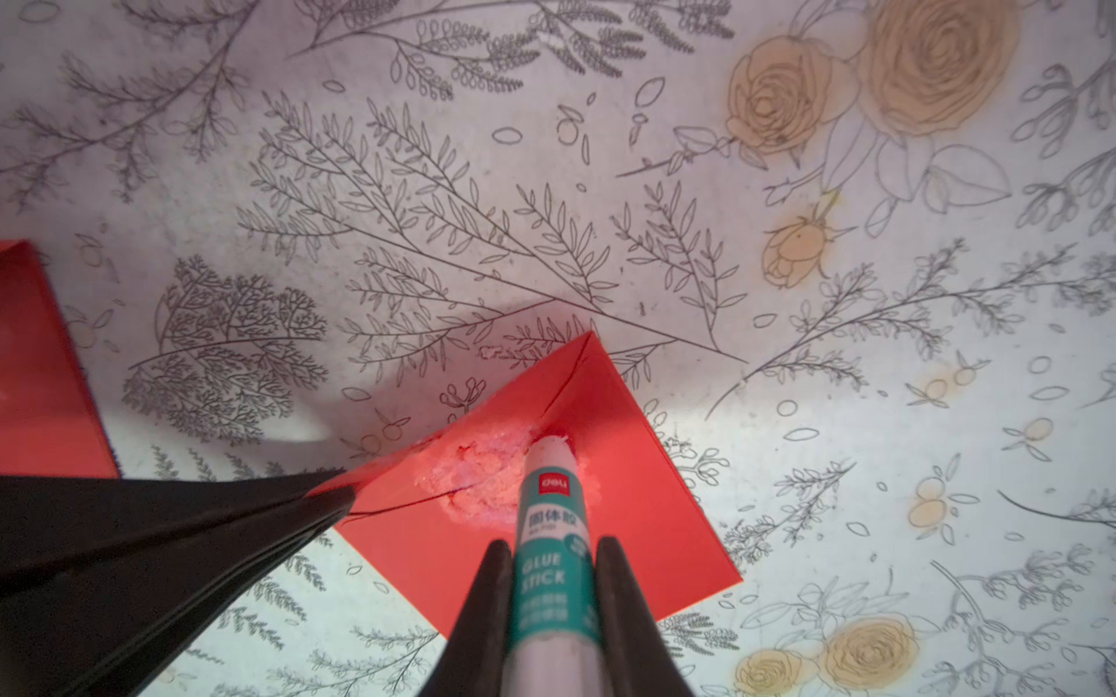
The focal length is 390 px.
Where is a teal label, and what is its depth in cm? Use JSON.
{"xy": [555, 596], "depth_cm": 6.8}
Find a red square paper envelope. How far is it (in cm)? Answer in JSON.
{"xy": [424, 543], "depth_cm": 14.7}
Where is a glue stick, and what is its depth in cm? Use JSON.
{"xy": [555, 657], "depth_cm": 6.0}
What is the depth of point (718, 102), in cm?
11.2
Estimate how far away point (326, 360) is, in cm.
12.4
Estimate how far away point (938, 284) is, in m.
0.128
